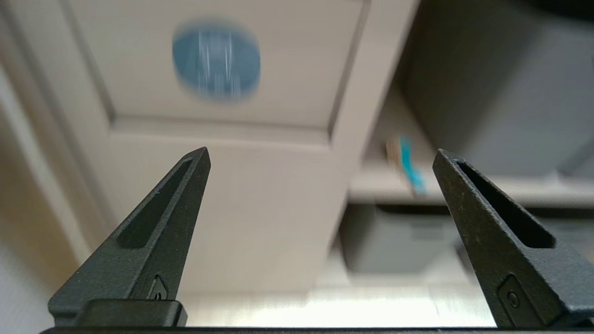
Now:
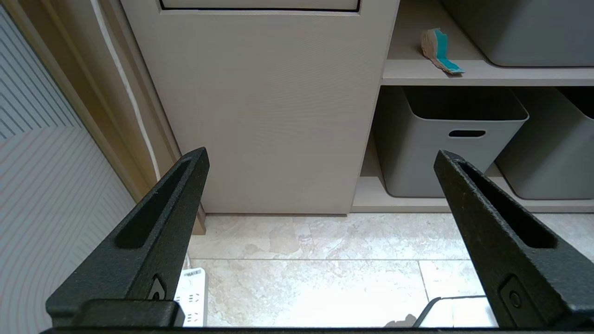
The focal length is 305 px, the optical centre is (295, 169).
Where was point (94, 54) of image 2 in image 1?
[24, 182]
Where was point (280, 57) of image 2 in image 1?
[244, 172]
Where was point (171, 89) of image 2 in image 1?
[121, 199]
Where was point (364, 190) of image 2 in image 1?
[328, 267]
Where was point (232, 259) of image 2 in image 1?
out of view
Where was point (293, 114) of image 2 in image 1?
[257, 218]
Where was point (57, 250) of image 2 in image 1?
out of view
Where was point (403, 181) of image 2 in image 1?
[368, 262]
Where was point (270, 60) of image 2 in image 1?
[234, 174]
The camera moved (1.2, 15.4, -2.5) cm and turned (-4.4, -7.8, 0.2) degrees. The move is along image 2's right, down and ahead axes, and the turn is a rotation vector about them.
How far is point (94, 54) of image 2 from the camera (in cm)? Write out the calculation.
In image 1: (24, 182)
Lens distortion: small
Without the rotation = (24, 182) rotated by (4.4, 7.8, -0.2) degrees = (91, 159)
Parallax in y = 159 - 54 = 105 px
Pixels from centre = 159 - 169 = -10 px
Depth = (focal length · move down - pixels from centre · move ahead) / parallax = (305 · 15.4 - (-10) · (-2.5)) / 105 = (4697 - 25) / 105 = 4672 / 105 = 44.5 cm
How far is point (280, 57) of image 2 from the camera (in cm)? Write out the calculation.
In image 1: (244, 172)
Lens distortion: small
Without the rotation = (244, 172) rotated by (4.4, 7.8, -0.2) degrees = (286, 149)
Parallax in y = 149 - 57 = 92 px
Pixels from centre = 149 - 169 = -20 px
Depth = (focal length · move down - pixels from centre · move ahead) / parallax = (305 · 15.4 - (-20) · (-2.5)) / 92 = (4697 - 50) / 92 = 4647 / 92 = 50.5 cm
